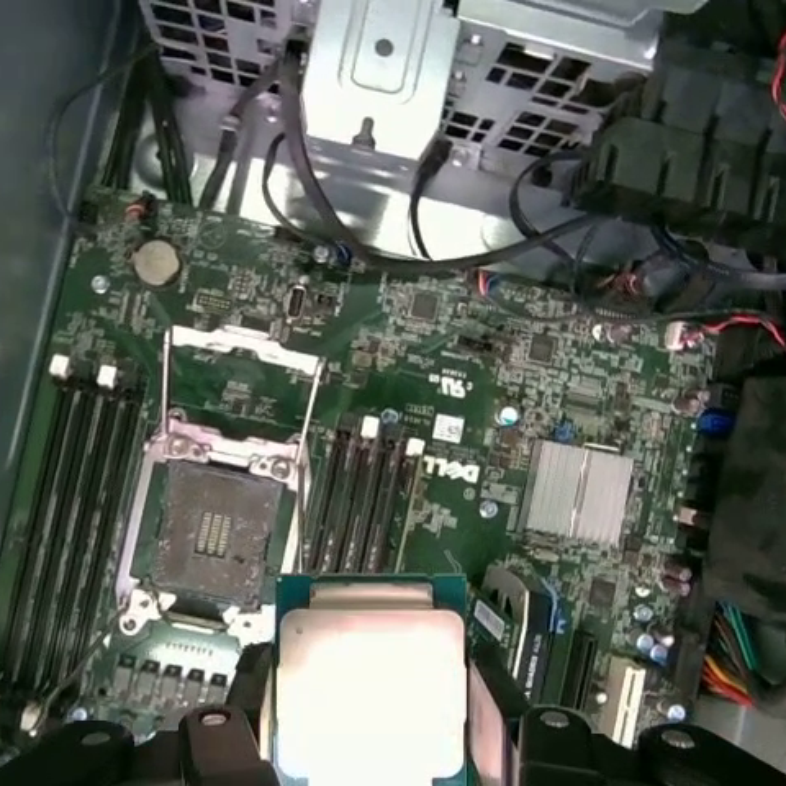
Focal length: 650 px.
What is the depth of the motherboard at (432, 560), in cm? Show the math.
Real size ~ 30.9 cm
Endpoints: (20, 472), (675, 613)
Apparent size = sqrt((675 - 20)**2 + (613 - 472)**2) = 670 px
Depth = focal length * real size / apparent size = 650 * 30.9 / 670 = 30.0 cm
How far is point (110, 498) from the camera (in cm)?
28.7
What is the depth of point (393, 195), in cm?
31.6
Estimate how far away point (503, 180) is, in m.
0.320
